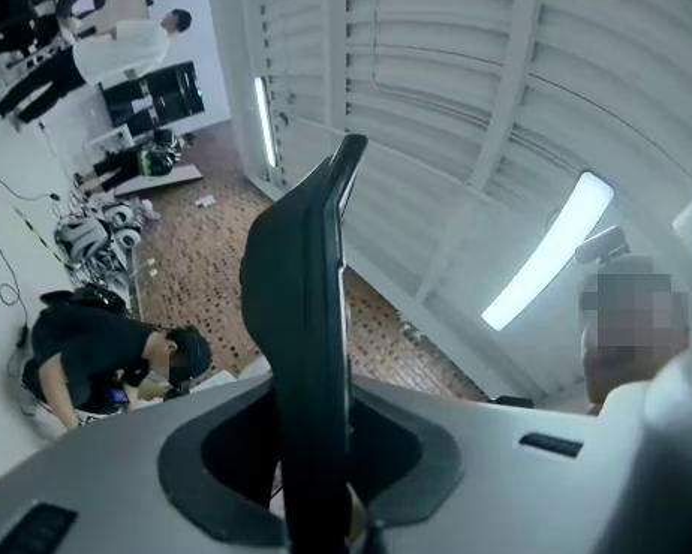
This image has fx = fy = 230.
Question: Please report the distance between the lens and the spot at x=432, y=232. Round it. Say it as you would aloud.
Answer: two hundred seventeen centimetres

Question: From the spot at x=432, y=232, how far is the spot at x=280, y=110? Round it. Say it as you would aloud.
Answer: two hundred sixty-eight centimetres

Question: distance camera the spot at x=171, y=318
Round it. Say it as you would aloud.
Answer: two hundred centimetres

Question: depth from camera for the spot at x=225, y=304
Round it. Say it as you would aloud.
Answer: two hundred twenty centimetres

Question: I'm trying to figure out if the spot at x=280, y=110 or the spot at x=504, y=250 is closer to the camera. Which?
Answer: the spot at x=504, y=250

